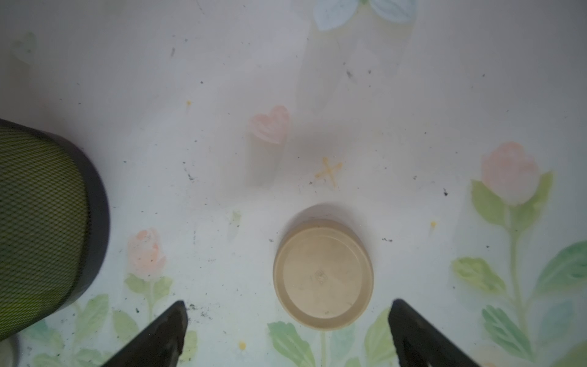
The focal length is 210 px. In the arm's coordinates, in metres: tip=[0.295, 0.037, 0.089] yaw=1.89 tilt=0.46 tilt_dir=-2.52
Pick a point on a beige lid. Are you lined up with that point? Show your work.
Beige lid: at (323, 269)
Spot straight below the gripper: (303, 252)
Error right in the image ~ 0.017 m
Error up in the image ~ -0.014 m
Image right, in the arm's axes = (cos(yaw), sin(yaw)) = (cos(1.89), sin(1.89)) = (-0.314, 0.949)
Image up, in the arm's axes = (-sin(yaw), cos(yaw)) = (-0.949, -0.314)
Move = error right * image right + error up * image up = 0.017 * (-0.314, 0.949) + (-0.014) * (-0.949, -0.314) = (0.008, 0.021) m
New position = tip + move = (0.295, 0.037) + (0.008, 0.021) = (0.303, 0.058) m
Distance to move = sqrt(0.008**2 + 0.021**2) = 0.022 m
Lined up (within 0.02 m)? 0.022 >= 0.02, so no
